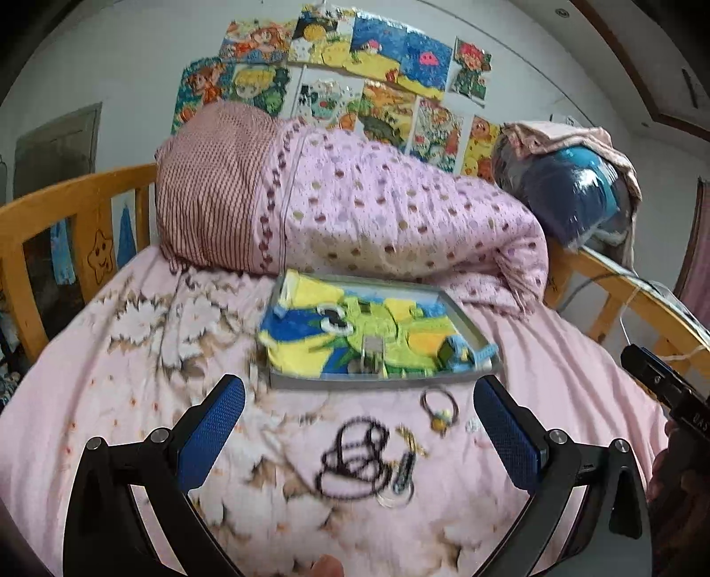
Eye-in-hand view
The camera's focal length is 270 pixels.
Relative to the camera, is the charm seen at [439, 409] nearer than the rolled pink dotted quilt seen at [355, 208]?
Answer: Yes.
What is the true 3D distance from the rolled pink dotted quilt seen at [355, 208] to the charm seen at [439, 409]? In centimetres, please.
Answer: 35.2 cm.
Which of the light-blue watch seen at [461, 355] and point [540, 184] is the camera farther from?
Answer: Point [540, 184].
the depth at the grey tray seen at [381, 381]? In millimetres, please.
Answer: 321 mm.
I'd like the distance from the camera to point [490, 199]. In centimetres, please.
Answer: 52.1 cm.
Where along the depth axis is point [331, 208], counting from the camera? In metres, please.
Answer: 0.471 m.
